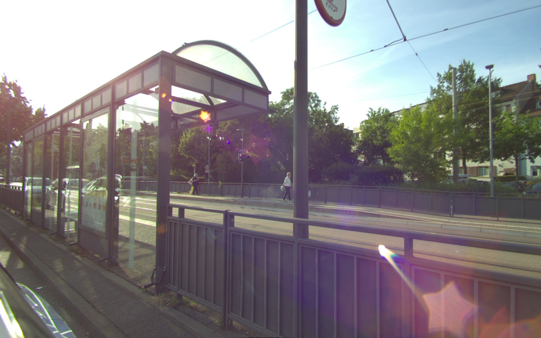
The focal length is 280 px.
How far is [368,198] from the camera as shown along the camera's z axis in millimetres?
13450

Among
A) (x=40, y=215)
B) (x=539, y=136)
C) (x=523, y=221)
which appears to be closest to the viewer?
(x=40, y=215)

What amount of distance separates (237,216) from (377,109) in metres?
26.8

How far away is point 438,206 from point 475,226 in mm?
3154

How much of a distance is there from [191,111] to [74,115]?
34335 millimetres

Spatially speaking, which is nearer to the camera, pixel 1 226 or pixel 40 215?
pixel 40 215

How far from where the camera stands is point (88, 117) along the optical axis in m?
4.49

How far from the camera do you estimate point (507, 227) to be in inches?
318

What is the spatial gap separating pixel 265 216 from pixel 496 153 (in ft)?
64.9

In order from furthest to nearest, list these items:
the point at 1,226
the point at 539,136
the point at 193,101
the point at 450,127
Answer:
the point at 450,127
the point at 539,136
the point at 1,226
the point at 193,101

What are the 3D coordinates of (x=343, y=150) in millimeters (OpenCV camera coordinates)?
(8607, -1922, 31488)

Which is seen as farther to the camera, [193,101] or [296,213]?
[296,213]

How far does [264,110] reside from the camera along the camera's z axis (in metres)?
4.46

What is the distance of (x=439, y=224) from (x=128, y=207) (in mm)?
14449

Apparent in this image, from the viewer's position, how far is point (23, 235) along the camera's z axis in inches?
252

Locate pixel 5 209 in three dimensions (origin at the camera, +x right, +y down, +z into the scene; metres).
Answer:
(-10.54, 1.62, 11.36)

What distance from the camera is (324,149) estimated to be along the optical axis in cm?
3152

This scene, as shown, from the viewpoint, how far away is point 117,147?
157 inches

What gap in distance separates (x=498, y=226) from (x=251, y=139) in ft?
72.5

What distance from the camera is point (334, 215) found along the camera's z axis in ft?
37.5

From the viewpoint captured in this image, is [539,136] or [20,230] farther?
[539,136]

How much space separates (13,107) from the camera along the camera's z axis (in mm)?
13987

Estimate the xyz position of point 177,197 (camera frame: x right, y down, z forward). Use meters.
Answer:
(-6.19, 1.96, 19.50)
